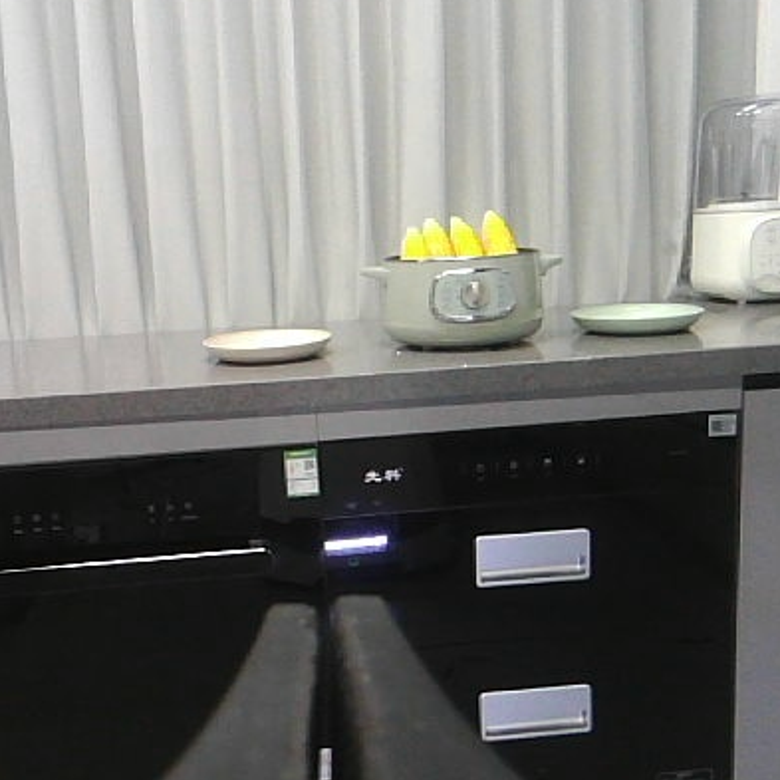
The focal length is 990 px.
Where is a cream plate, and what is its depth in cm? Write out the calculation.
Location: (314, 342)
Edges: (203, 345), (324, 345)
Apparent span = 324 − 203 = 121 px
Physical span ≈ 17.6 cm
Depth = focal length × physical span ÷ apparent span = 990 × 17.6 ÷ 121 = 144.0 cm
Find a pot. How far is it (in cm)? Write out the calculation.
Location: (443, 302)
Edges: (461, 258), (466, 345)
Apparent span = √((466 − 461)² + (345 − 258)²) = 87 px
Physical span ≈ 12.2 cm
Depth = focal length × physical span ÷ apparent span = 990 × 12.2 ÷ 87 = 138.8 cm
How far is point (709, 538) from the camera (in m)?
1.389
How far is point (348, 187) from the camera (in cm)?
185.1
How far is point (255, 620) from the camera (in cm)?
135.6
